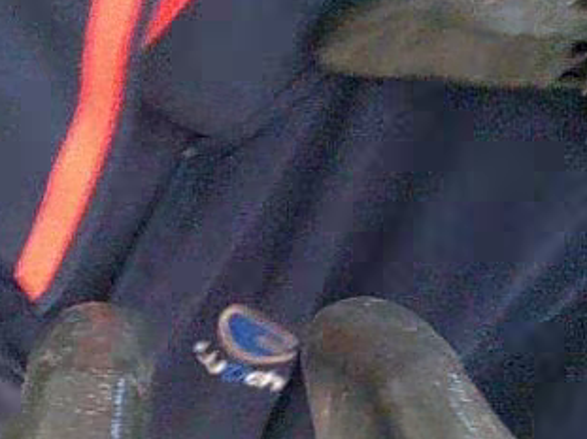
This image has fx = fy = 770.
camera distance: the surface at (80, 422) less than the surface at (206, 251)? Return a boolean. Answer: true
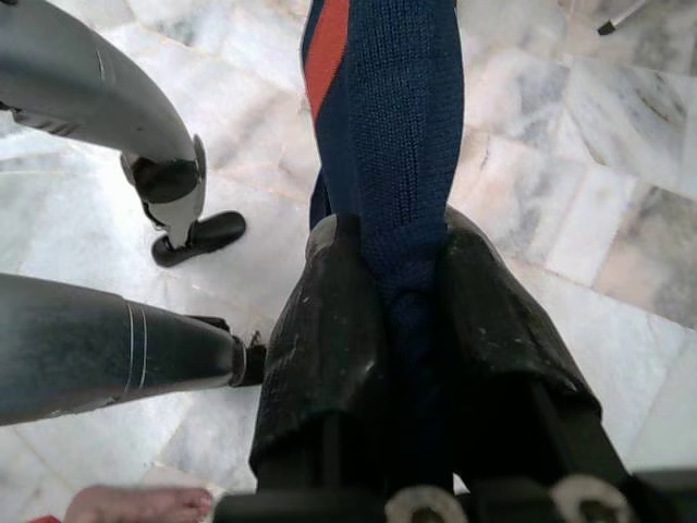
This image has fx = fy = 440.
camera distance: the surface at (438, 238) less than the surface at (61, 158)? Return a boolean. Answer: true
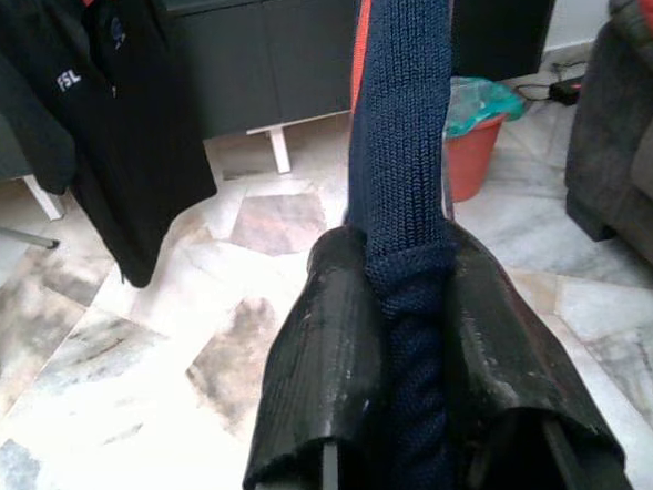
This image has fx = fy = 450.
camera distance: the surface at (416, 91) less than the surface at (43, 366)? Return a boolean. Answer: true
